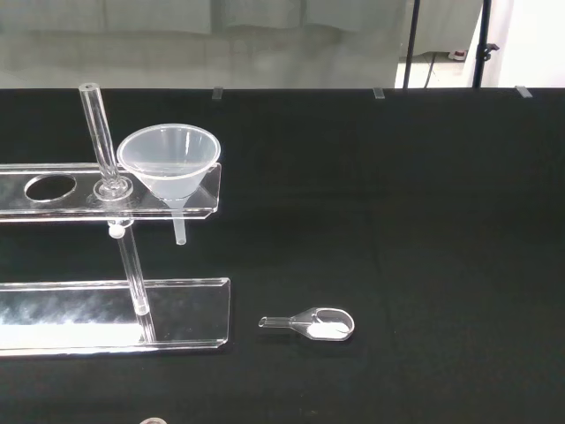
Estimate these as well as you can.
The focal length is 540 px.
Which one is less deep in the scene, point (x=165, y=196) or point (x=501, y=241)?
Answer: point (x=165, y=196)
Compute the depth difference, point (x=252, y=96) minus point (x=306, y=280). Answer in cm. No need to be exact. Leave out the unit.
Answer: 36
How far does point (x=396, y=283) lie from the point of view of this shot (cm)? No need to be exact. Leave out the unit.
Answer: 67
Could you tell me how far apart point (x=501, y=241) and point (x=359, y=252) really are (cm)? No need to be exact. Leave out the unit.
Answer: 20
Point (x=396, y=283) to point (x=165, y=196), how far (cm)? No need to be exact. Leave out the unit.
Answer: 32
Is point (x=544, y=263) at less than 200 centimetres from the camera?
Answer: yes
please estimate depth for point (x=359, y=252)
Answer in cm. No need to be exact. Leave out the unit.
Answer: 71
